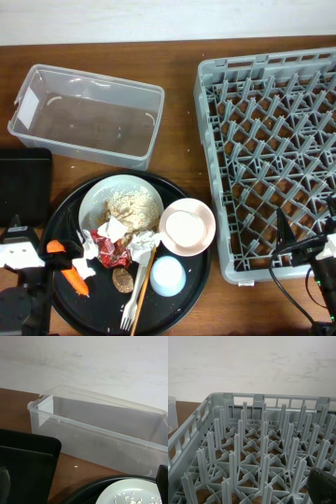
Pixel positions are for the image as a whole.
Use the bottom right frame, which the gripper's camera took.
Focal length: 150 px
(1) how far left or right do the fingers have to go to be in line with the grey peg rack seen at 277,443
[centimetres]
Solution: 9.8 cm to the right
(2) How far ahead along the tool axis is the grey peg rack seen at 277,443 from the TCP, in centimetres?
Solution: 25.5 cm
